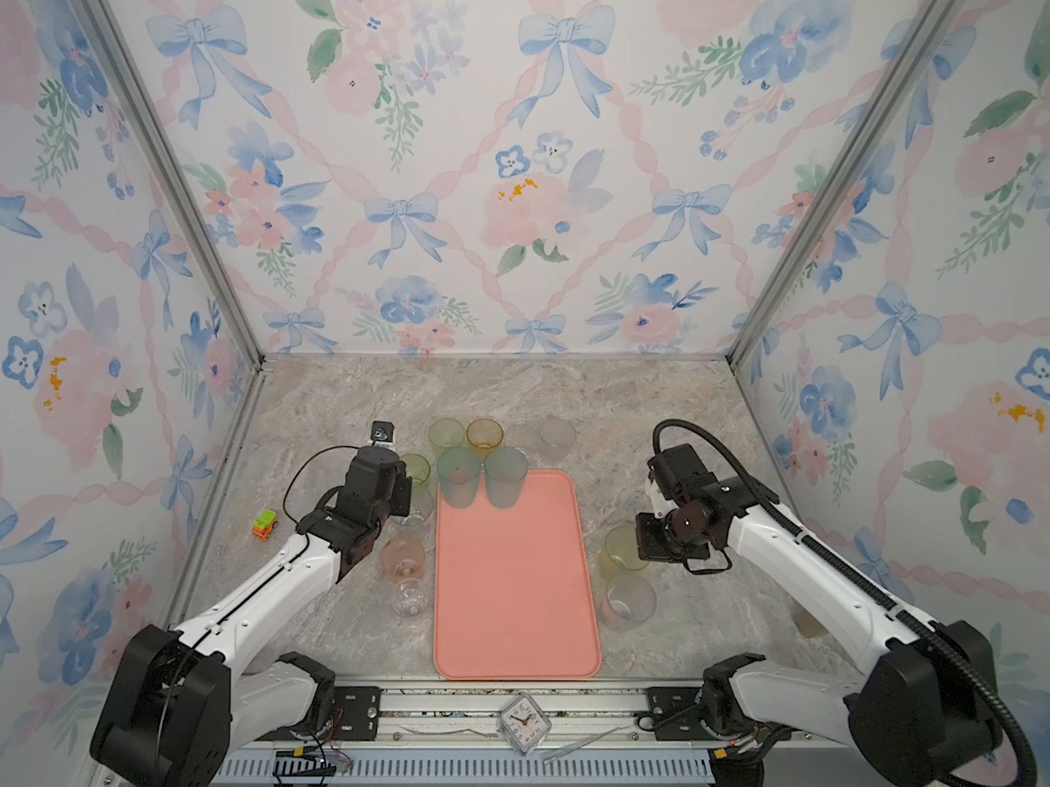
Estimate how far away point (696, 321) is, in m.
1.213
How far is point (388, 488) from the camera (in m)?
0.674
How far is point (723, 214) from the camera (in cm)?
100.5
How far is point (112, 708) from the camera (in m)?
0.419
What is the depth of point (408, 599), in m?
0.867
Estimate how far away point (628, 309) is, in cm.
118.7
